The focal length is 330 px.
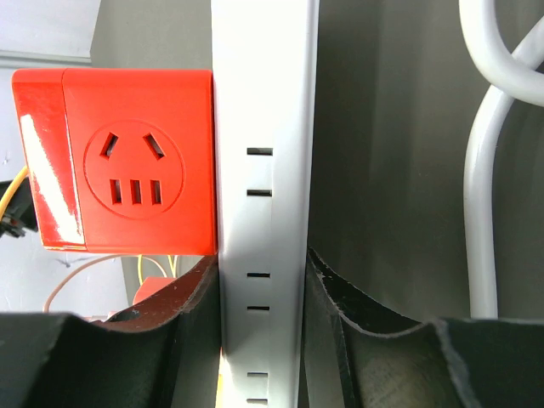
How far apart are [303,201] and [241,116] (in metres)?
0.033

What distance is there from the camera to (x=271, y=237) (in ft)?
0.360

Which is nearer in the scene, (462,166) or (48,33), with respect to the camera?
(462,166)

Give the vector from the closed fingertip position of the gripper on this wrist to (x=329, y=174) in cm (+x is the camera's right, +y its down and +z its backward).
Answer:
(3.1, -3.5, -1.0)

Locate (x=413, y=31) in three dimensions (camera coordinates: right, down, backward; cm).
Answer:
(4.9, -6.1, -11.4)

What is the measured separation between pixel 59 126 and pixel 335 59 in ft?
0.364

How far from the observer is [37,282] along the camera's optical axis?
766 mm

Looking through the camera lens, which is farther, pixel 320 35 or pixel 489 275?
pixel 320 35

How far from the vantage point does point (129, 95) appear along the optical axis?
0.099m

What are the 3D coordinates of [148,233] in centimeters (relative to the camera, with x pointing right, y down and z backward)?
(-4.1, 0.9, -11.1)

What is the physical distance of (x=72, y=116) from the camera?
0.100m

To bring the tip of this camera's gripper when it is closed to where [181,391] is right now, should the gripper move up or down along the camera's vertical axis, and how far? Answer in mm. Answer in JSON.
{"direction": "down", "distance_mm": 18}

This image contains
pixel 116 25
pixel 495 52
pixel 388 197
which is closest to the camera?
pixel 495 52

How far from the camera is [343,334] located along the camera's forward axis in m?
0.065

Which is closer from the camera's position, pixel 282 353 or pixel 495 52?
pixel 495 52

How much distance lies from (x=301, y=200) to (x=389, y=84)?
2.33 inches

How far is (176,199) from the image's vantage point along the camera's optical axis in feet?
0.356

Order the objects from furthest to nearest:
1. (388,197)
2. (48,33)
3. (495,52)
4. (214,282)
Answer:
(48,33), (388,197), (214,282), (495,52)

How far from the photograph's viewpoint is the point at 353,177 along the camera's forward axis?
0.482 feet

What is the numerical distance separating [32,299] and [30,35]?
57.0cm

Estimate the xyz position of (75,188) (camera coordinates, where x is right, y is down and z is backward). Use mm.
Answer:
(-64, -6, -107)

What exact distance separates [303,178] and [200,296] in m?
0.047

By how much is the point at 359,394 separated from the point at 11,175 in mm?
907

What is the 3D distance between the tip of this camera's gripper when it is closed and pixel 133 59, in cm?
39.8

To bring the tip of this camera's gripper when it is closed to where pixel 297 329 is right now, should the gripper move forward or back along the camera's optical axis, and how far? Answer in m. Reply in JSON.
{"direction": "back", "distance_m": 0.028}

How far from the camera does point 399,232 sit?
13.1 centimetres

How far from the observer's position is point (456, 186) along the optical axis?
0.359 ft
